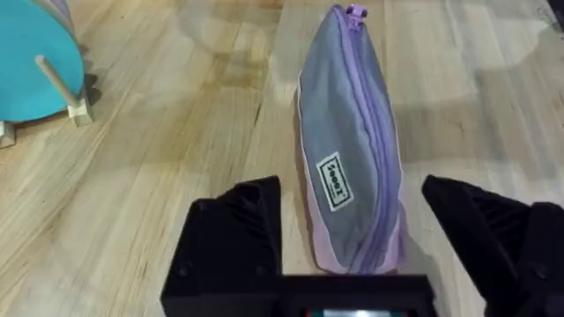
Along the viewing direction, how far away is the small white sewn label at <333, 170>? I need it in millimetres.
228 mm
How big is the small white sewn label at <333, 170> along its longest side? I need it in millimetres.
38 mm
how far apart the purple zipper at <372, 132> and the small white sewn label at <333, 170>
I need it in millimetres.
39 mm
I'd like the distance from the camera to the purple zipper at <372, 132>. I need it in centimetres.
20.7 cm
